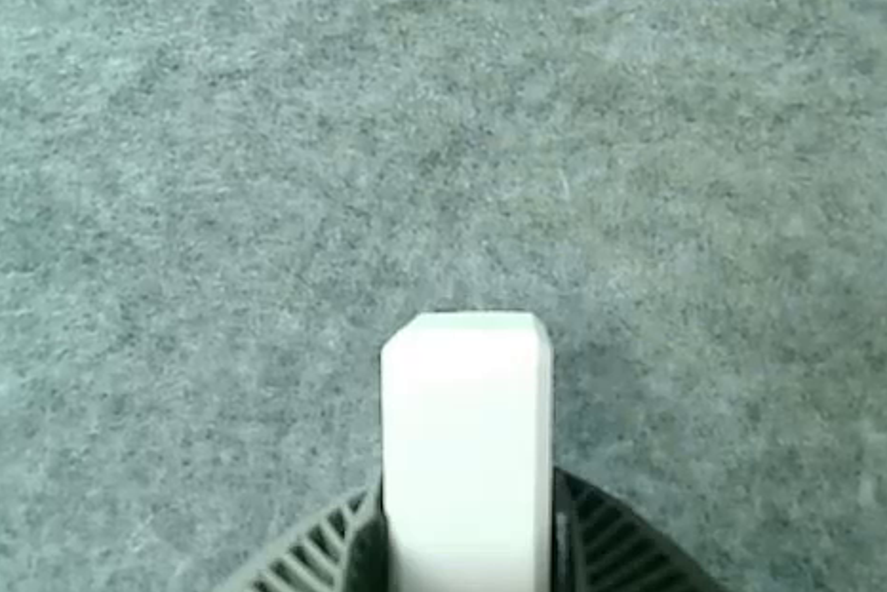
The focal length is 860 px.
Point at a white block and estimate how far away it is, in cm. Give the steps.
Pixel: (465, 375)
Edges: (387, 519), (549, 519)
Size in pixels = 549 - 387 = 162 px
Actual size ≈ 2.2 cm
Distance from the camera = focal length * actual size / size in pixels = 860 * 2.2 / 162 = 11.7 cm
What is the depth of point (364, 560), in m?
0.109
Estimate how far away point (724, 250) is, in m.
0.185
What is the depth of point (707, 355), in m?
0.178
